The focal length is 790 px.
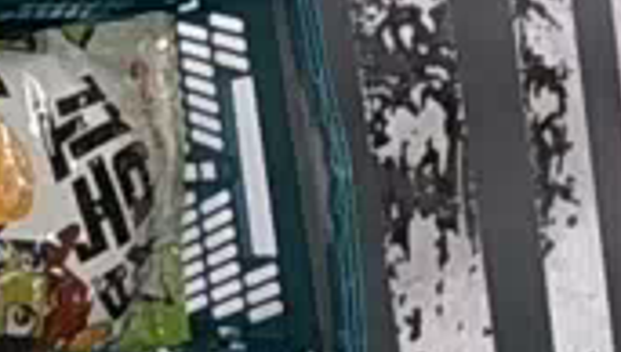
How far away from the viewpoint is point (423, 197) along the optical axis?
1.94 metres

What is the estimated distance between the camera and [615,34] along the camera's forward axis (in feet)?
9.26

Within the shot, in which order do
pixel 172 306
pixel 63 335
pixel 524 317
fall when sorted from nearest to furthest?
pixel 63 335
pixel 172 306
pixel 524 317

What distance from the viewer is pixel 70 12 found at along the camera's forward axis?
347 mm

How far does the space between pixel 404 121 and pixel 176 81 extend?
1524mm

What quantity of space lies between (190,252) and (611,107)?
2.63 metres

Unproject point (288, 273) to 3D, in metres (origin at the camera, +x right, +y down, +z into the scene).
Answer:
(-0.010, 0.046, 0.371)

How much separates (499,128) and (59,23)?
196.2 cm

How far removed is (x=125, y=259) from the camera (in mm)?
358

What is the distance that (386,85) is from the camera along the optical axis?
1844 mm

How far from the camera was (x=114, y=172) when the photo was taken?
350 mm

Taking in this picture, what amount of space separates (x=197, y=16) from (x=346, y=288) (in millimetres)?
152

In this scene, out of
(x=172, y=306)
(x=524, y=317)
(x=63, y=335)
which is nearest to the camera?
(x=63, y=335)

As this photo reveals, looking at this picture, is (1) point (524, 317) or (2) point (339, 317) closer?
(2) point (339, 317)

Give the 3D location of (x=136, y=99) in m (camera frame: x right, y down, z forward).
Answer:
(-0.082, -0.036, 0.369)

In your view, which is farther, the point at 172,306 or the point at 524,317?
the point at 524,317

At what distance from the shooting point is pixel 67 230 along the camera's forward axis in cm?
33.0

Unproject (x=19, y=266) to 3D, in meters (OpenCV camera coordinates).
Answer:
(-0.116, 0.036, 0.314)

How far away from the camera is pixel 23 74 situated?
0.32m

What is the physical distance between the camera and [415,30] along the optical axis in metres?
1.94

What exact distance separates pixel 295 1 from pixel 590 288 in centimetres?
245.9

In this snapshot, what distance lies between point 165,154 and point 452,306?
171.2cm
